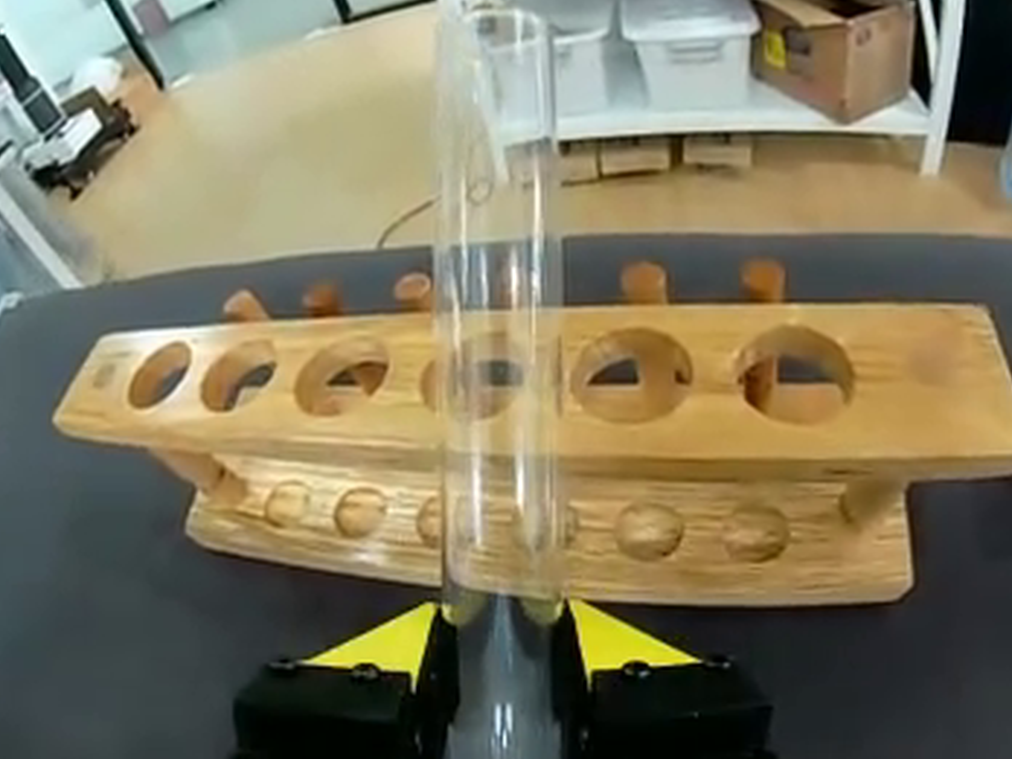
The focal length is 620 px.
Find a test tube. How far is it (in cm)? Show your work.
Location: (495, 391)
Opposite edges: (443, 490), (559, 490)
Span in the image = 559 - 443 = 116 px
Actual span ≈ 2.0 cm
Depth = focal length * actual span / span in the image = 620 * 2.0 / 116 = 10.7 cm
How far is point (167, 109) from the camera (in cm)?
294.4
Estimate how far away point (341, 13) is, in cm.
286.7
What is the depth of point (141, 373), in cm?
14.8
